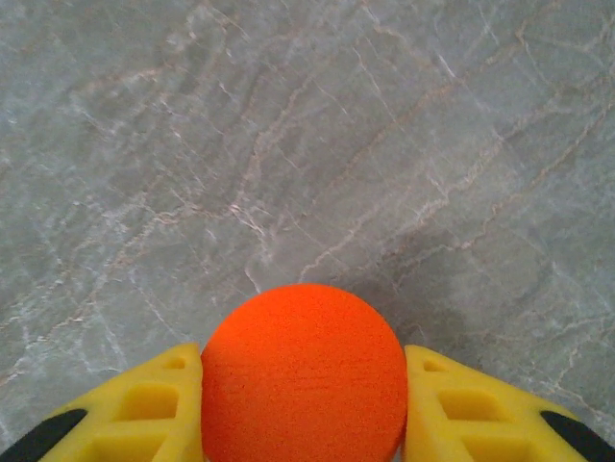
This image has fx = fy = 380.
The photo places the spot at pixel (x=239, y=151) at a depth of 15.0 centimetres.
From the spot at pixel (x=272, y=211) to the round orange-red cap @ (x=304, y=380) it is 8.1 centimetres.
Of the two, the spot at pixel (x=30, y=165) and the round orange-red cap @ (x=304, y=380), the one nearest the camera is the round orange-red cap @ (x=304, y=380).
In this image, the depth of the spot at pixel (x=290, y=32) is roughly 15.0 centimetres.
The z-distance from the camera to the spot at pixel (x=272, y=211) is 14.5 centimetres.
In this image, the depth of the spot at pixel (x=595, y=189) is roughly 11.9 centimetres.
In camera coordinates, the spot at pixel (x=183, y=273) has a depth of 15.1 centimetres.
